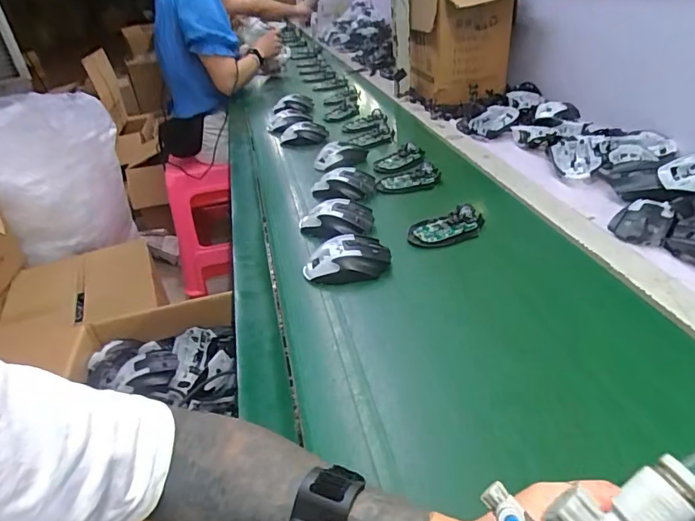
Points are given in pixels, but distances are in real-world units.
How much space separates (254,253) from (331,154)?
340mm

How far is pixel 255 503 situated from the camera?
0.307m

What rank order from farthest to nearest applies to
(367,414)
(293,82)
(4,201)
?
(293,82), (4,201), (367,414)

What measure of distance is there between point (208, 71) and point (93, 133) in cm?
41.1

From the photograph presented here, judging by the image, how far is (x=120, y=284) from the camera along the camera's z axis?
1513 mm

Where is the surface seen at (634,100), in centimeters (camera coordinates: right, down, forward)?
(61.1, -33.9, 100.6)

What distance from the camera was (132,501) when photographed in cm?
31.0

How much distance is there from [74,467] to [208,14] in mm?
1415

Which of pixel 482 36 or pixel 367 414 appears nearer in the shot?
pixel 367 414

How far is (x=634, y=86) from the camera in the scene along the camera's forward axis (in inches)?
39.43

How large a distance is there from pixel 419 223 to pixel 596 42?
672 mm

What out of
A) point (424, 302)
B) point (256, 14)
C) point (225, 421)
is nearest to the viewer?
point (225, 421)

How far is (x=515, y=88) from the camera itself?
3.895 feet

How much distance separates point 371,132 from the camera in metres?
1.100

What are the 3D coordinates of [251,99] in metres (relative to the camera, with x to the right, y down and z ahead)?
(-0.288, -0.485, 1.422)

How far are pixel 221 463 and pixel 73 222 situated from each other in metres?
1.421

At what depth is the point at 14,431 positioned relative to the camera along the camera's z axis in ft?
0.832

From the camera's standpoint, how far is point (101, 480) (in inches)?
11.33

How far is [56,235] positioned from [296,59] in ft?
3.832

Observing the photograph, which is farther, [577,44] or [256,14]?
[256,14]

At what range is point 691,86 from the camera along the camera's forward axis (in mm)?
900

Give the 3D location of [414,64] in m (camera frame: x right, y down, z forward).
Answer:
(0.185, -0.537, 1.297)

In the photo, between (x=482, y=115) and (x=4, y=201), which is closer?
(x=482, y=115)
